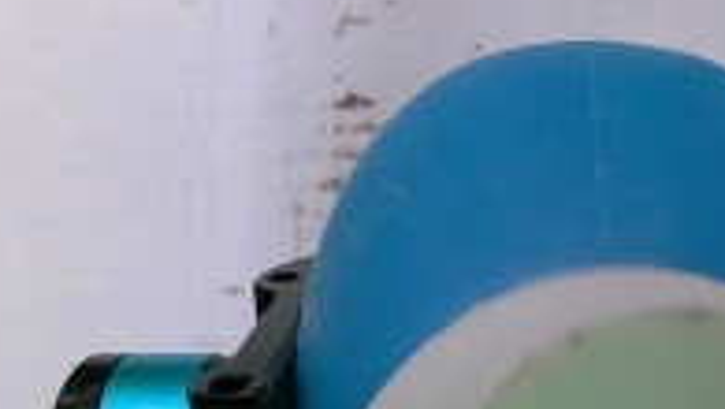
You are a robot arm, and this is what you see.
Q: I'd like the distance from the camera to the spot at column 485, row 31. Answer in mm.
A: Around 336 millimetres
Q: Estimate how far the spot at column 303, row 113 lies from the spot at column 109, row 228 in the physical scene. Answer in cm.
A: Around 10 centimetres
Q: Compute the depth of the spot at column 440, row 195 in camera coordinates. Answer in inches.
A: Around 3 inches
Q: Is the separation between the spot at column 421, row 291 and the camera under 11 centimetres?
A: Yes
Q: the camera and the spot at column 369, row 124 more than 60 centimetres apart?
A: No
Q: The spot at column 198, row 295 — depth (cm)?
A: Around 36 centimetres
